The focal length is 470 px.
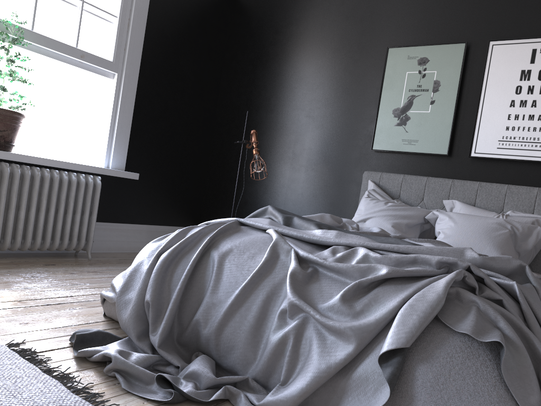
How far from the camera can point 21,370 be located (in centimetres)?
193

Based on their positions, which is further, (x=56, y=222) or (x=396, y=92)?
(x=396, y=92)

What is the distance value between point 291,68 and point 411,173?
6.52 ft

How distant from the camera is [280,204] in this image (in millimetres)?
5545

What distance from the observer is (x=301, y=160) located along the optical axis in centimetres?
541

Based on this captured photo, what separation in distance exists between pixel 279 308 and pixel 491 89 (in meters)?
3.29

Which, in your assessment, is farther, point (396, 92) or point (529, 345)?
point (396, 92)

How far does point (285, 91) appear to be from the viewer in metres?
5.61

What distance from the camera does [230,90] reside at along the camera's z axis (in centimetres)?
613

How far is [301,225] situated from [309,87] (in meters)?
3.03

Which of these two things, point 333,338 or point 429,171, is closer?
point 333,338

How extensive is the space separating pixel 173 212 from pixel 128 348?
3712mm

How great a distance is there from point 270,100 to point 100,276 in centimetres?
298

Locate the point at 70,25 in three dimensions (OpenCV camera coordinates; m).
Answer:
(-1.89, -1.76, 4.42)

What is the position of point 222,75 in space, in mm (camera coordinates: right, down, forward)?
(-643, -1822, 6230)

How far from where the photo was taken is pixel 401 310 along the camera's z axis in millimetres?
1777

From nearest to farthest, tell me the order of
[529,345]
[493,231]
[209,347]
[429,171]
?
[529,345] < [209,347] < [493,231] < [429,171]

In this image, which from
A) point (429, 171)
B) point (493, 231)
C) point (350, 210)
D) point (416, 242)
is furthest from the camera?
point (350, 210)

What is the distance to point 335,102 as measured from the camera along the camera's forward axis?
5201 millimetres

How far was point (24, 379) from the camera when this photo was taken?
1857 mm

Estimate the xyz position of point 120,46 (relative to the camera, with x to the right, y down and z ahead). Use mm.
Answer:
(-1550, -1718, 4847)

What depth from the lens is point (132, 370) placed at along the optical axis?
1.95m

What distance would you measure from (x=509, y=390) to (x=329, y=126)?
3979 millimetres
